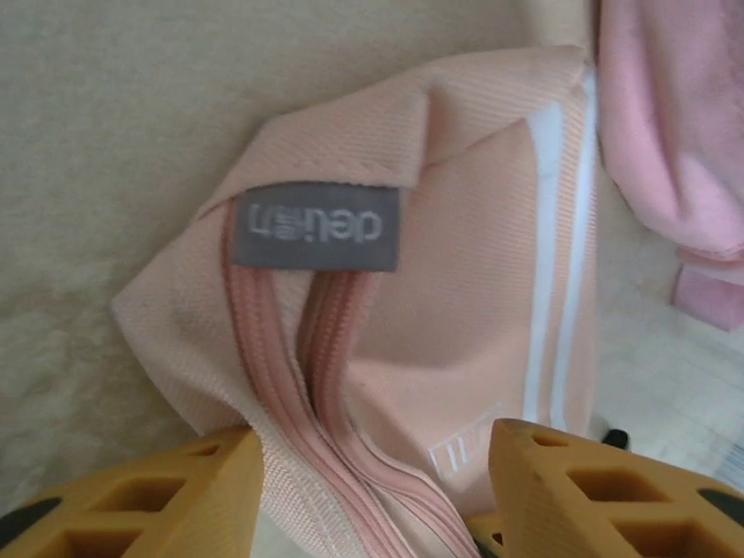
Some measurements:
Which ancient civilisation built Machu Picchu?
The Inca civilisation.

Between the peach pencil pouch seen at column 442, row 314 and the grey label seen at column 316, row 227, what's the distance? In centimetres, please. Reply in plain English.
About 5.1 centimetres apart.

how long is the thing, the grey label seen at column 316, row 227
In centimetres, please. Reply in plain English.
Estimated 2.5 centimetres.

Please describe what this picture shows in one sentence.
A peach fabric pouch with pink zips, white stripes and a grey tag lies on a pale surface between yellow gripper fingers, with pink fabric nearby.

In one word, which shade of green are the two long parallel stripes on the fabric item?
White.

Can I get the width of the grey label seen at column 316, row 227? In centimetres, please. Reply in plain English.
Roughly 1.3 centimetres.

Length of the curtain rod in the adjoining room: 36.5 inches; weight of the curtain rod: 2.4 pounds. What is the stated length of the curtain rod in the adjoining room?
The curtain rod is 36.5 inches long.

